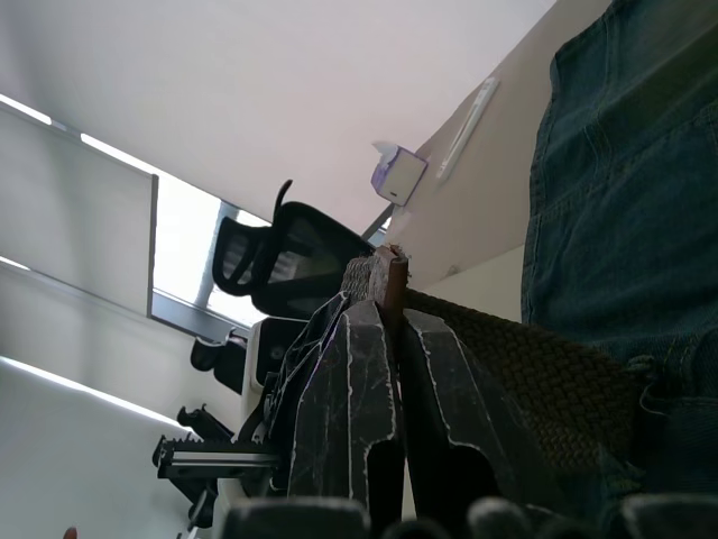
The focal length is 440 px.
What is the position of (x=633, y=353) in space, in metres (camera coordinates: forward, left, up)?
(0.217, -0.137, -0.040)

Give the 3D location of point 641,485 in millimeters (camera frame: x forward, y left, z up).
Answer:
(181, -118, -88)

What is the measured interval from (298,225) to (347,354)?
1.06m

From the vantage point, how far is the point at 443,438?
0.197ft

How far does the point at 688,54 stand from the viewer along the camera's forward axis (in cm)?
28.7

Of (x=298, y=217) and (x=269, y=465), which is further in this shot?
(x=298, y=217)

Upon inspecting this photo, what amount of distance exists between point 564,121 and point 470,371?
1.326 ft

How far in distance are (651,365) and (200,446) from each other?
20.3 cm

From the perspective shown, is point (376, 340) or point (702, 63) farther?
point (702, 63)

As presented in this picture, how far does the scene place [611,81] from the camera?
0.36 metres

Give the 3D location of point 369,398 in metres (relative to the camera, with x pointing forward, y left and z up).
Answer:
(0.063, -0.002, -0.018)

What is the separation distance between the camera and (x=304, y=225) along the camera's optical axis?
3.622ft

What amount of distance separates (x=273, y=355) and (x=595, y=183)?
0.26m

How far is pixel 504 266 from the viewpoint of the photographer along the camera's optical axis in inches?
15.64

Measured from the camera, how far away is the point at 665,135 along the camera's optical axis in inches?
10.73

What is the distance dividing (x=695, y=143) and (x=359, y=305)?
263 millimetres

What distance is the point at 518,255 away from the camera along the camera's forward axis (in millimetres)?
383

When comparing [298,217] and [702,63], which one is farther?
[298,217]

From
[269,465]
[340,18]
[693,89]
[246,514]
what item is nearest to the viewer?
[246,514]

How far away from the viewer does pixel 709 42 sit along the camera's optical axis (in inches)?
10.75

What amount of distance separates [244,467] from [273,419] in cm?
2.1

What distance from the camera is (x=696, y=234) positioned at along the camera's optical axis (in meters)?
0.22

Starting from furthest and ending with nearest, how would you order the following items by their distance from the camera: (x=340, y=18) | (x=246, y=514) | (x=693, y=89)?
(x=340, y=18)
(x=693, y=89)
(x=246, y=514)
